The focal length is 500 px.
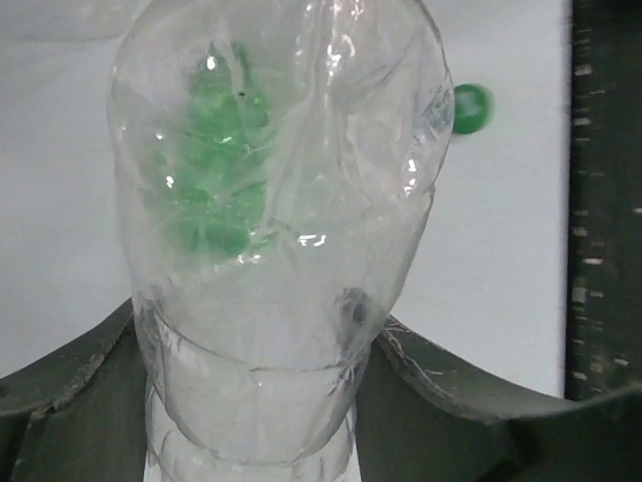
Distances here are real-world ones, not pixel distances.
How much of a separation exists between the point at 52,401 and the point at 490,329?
27.0 cm

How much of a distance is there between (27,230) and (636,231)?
0.42 metres

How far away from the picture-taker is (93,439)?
7.5 cm

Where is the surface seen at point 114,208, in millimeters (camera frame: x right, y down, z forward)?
(-160, -25, 367)

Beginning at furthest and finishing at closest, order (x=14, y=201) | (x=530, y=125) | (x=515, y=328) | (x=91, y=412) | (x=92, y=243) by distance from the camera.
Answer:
(x=14, y=201)
(x=92, y=243)
(x=530, y=125)
(x=515, y=328)
(x=91, y=412)

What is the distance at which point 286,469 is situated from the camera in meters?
0.09

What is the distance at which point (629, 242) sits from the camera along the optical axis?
0.29 m

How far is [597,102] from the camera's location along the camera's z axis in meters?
0.31

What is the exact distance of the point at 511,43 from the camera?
0.33m

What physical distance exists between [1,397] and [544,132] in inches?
12.56

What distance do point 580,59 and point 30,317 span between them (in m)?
0.42

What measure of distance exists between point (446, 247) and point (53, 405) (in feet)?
0.90

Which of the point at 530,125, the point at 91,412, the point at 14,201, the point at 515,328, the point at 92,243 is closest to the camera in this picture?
the point at 91,412

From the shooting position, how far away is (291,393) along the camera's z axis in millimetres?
83

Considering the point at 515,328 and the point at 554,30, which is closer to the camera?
the point at 515,328

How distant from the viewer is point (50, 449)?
0.197 feet

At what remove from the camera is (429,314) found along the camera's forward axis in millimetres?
306

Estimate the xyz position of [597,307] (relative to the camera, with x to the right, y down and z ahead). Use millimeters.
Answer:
(149, 36, 287)

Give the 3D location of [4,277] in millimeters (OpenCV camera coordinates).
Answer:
(-259, 30, 378)

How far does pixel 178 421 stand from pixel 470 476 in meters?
0.05

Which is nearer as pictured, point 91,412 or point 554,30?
point 91,412

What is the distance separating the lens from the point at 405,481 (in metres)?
0.08

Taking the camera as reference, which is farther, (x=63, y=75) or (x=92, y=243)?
(x=63, y=75)
